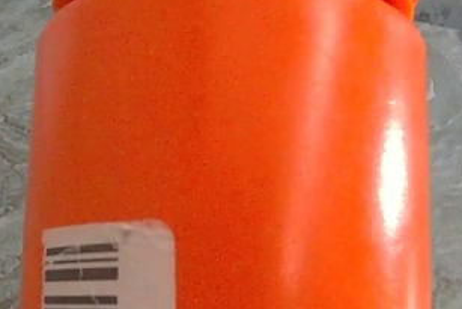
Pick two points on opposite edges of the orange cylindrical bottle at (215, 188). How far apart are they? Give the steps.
Physical size ≈ 4.6 cm
Edges: (29, 188), (428, 188)
Size in the image = 428 - 29 = 399 px
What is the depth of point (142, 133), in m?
0.057
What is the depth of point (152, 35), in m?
0.059
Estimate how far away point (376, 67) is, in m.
0.063
